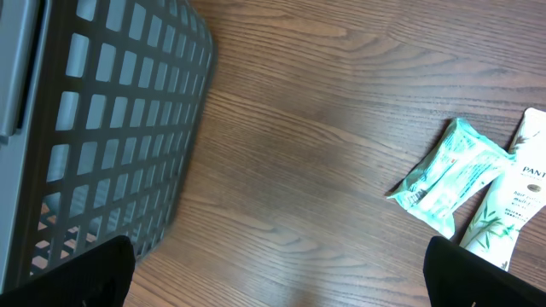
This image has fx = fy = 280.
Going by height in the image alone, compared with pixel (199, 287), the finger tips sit higher.
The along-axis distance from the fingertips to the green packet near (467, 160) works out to 0.205m.
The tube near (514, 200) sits 0.351m from the gripper's fingertips.
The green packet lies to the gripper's right.
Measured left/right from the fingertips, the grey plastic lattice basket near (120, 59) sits 0.114m to the left.
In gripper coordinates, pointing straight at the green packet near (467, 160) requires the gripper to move down.
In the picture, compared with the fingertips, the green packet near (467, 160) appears higher.
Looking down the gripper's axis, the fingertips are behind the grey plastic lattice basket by 0.145m.
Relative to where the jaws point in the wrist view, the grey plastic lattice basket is 0.046m up.
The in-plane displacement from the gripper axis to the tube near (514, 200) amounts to 0.275m to the right and 0.113m down.
